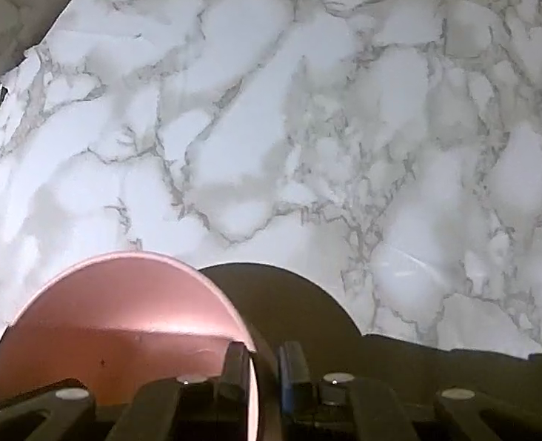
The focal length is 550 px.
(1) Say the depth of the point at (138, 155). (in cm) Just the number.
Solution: 28.9
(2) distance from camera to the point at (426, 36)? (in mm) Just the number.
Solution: 269
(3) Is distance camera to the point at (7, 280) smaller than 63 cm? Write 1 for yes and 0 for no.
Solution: 1
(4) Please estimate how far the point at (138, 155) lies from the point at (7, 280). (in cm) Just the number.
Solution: 10.1
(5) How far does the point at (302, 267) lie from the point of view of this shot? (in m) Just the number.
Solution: 0.235
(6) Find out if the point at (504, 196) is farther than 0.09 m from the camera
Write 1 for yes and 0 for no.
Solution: 1
